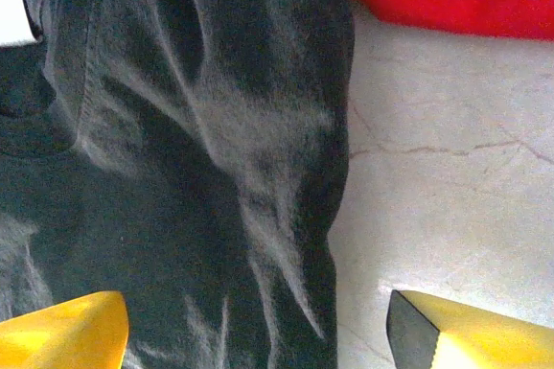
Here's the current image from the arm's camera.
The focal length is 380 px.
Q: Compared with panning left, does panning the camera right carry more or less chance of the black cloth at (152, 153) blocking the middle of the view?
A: less
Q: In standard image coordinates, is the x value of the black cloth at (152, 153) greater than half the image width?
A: no
